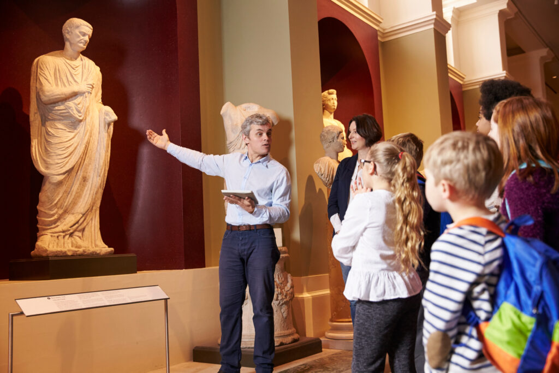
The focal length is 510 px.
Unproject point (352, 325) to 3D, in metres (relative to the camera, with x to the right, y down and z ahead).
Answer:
(0.66, 1.27, 4.68)

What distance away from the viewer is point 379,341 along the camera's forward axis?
79.7 inches

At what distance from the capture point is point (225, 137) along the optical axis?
17.5ft

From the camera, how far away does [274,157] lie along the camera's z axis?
5.07m

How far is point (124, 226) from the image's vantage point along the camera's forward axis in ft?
16.4

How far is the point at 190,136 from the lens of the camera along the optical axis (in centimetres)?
489

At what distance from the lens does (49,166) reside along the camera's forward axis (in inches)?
155

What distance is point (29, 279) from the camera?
3598 millimetres

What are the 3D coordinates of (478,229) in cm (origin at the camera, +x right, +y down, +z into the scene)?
(53, 11, 137)

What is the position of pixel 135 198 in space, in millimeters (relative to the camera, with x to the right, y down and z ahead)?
(-1404, 117, 4996)

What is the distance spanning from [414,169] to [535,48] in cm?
1272

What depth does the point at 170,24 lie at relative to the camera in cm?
494

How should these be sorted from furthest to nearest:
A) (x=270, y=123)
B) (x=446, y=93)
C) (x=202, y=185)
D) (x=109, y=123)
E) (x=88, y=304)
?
(x=446, y=93) > (x=202, y=185) > (x=109, y=123) > (x=270, y=123) > (x=88, y=304)

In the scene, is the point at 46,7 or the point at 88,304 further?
the point at 46,7

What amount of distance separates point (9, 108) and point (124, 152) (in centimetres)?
107

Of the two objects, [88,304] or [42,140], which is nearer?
[88,304]

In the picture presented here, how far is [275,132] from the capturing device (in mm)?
5094

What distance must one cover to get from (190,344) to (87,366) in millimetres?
987

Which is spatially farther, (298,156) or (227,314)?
(298,156)

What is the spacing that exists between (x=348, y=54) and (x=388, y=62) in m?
0.98

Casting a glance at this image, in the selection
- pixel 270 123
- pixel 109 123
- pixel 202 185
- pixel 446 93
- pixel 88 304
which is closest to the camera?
pixel 88 304

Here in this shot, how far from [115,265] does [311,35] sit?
10.4ft

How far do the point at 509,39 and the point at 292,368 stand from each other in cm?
1165
